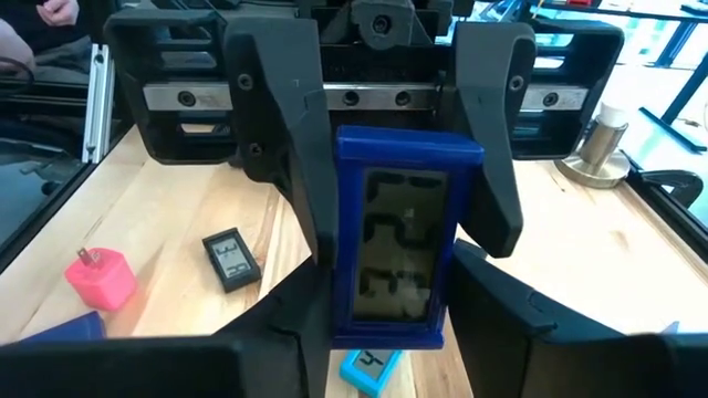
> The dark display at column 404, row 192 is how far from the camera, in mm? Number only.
86
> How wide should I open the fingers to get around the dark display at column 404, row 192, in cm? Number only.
2.0
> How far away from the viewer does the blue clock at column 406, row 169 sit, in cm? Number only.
8.4
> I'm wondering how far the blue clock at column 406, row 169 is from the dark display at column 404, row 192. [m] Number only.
0.006
